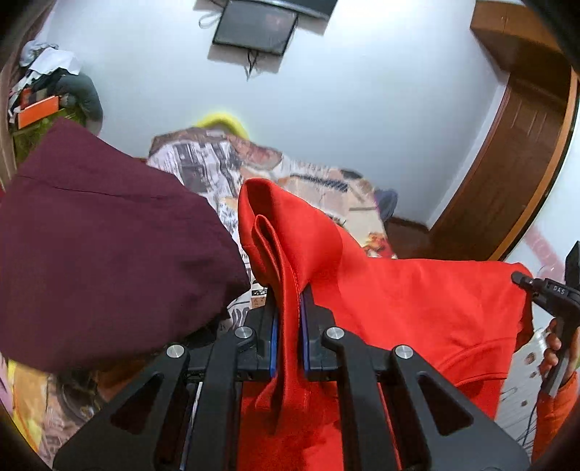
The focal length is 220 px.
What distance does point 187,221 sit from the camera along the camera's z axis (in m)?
0.204

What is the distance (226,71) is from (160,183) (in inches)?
44.59

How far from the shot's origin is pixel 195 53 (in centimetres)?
83.7

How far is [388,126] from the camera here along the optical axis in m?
1.325

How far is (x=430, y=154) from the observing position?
1.509m

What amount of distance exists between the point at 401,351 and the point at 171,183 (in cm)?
28.1

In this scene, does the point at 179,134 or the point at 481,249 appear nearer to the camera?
the point at 179,134

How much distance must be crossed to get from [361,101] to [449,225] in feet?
4.762

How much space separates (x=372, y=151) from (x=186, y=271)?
1.588 metres

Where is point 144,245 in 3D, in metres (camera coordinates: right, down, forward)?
(-0.125, 0.009, 0.161)

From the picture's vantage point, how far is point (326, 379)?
65 millimetres

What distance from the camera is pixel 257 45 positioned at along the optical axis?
830 mm

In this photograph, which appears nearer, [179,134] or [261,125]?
[179,134]

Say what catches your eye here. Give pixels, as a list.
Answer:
- red garment (416, 300)
- wall television (264, 26)

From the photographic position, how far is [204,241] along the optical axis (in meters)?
0.198

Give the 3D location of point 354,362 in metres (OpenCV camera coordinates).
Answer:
(0.021, 0.041, 0.061)

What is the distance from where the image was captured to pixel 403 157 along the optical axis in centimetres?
151.4

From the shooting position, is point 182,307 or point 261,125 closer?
point 182,307
